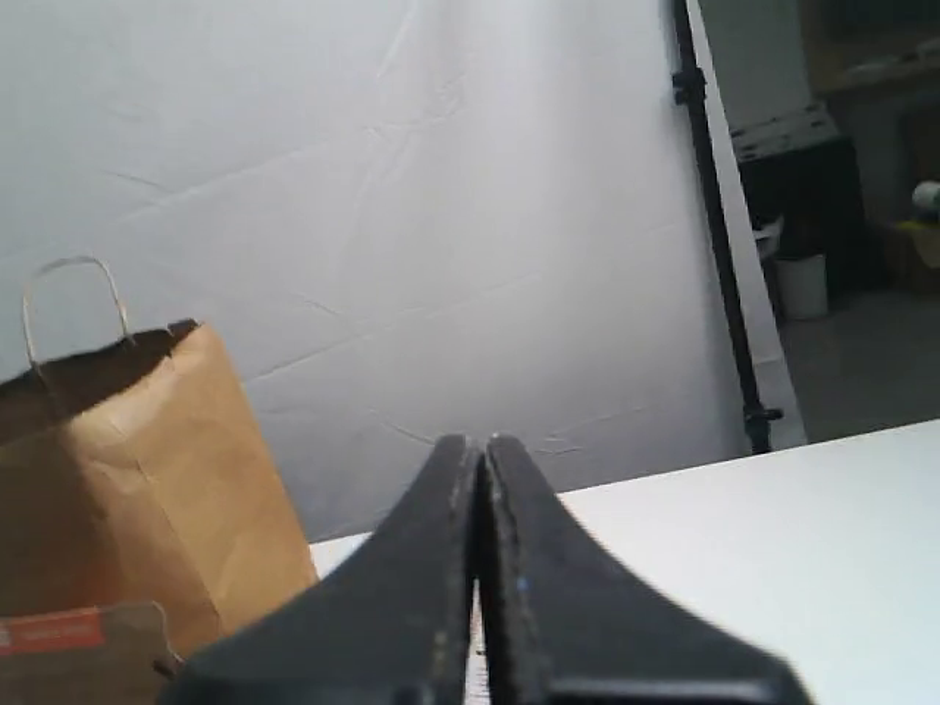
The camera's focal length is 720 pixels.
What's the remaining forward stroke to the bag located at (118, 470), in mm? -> 239 mm
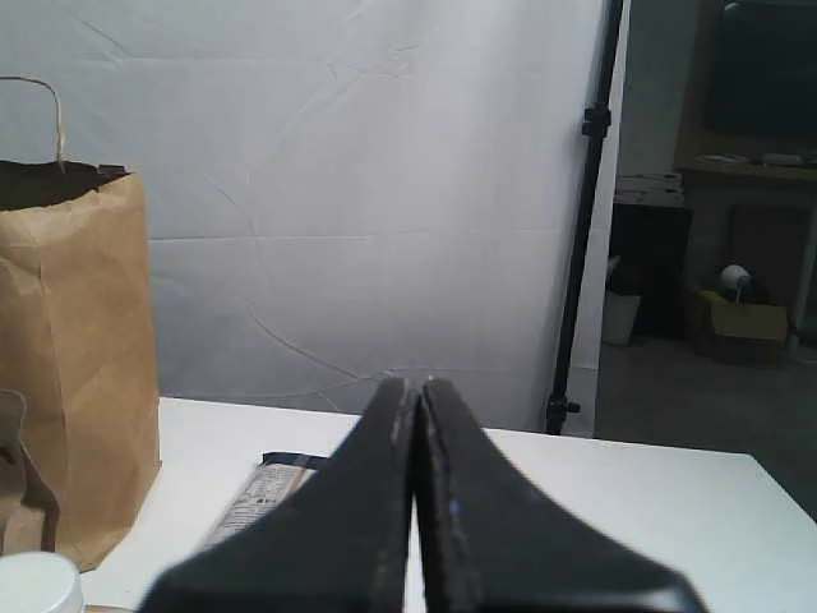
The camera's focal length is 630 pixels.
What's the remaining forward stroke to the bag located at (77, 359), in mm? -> 270 mm
